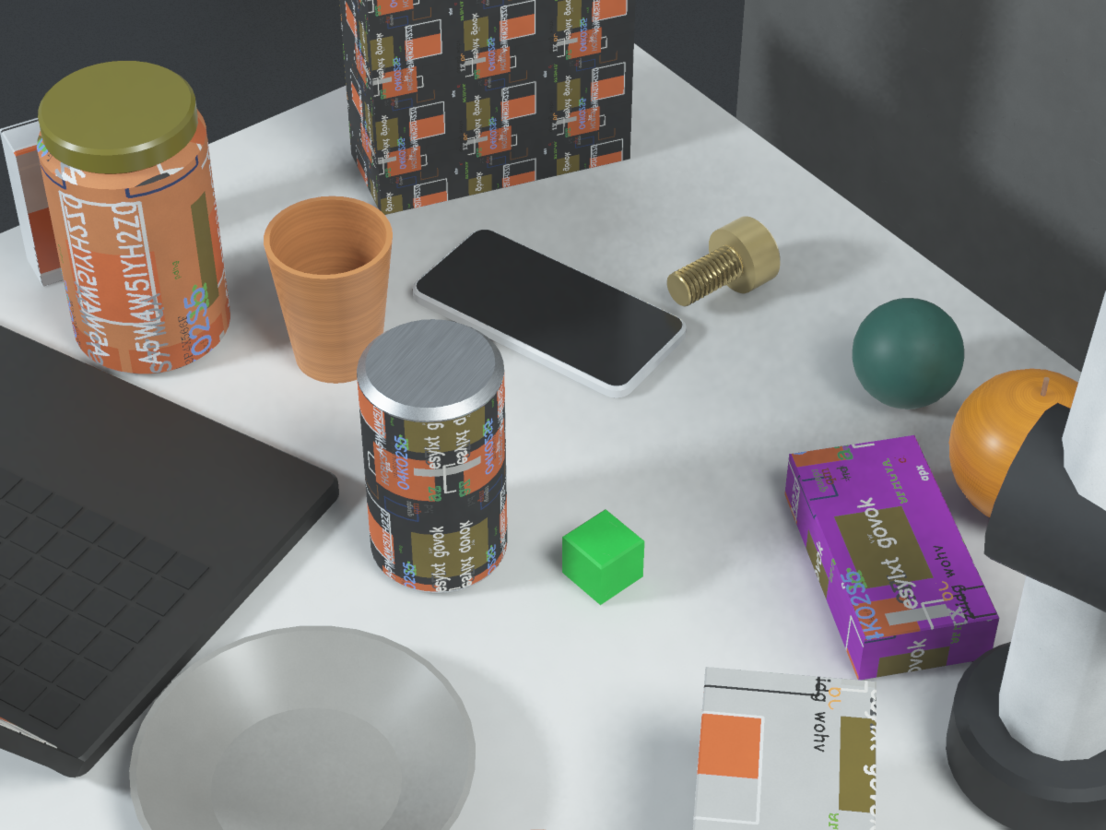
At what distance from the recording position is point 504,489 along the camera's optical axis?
103.7cm

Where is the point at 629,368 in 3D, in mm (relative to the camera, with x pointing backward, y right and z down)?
(-1154, 40, -24)

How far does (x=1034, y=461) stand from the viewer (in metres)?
0.86

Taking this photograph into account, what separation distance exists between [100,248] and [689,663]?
0.35 metres

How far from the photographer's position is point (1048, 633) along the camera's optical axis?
0.90 metres

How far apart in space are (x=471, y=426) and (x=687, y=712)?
163 millimetres

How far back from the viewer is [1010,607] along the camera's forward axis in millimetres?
1048

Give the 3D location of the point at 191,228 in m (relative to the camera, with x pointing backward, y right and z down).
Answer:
(-1.106, -0.180, -0.093)

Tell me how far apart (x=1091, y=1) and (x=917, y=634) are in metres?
0.46

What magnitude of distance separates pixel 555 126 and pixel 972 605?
39.9 cm

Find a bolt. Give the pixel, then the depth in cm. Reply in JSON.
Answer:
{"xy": [729, 263], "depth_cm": 118.9}

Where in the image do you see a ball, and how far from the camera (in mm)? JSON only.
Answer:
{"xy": [908, 353], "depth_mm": 1104}

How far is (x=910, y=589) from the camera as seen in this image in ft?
3.33

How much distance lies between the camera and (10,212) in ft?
8.34

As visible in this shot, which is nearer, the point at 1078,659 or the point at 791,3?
the point at 1078,659

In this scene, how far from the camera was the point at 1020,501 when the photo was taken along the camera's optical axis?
2.810 feet

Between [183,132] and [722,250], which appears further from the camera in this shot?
[722,250]

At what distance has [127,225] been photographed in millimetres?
1084
